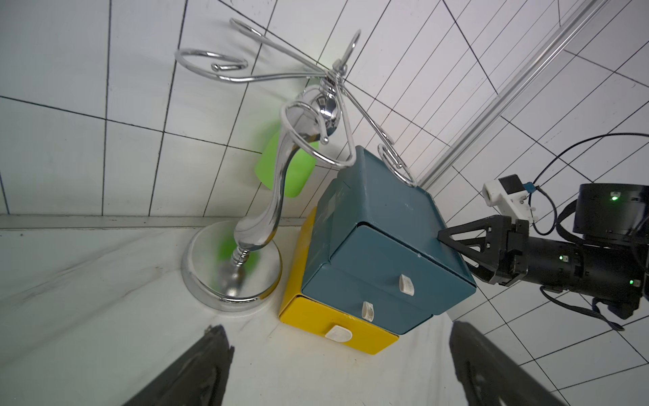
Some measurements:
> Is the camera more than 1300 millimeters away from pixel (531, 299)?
No
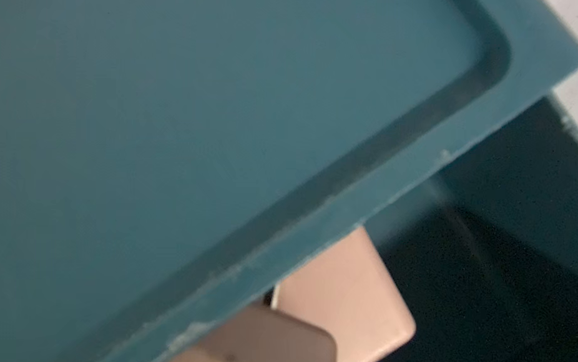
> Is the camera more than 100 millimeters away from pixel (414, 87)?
No
